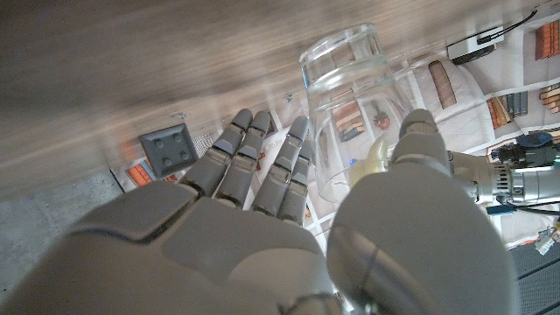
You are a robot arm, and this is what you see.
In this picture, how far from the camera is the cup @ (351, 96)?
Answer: 11.8 cm.
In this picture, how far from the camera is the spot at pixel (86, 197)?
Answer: 59.6 cm.
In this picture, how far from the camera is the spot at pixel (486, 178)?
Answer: 25.4 cm.
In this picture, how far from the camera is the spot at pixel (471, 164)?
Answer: 27.2 cm.
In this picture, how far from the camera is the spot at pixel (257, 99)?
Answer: 28.7 cm.
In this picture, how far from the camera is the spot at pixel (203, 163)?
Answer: 10.4 cm.
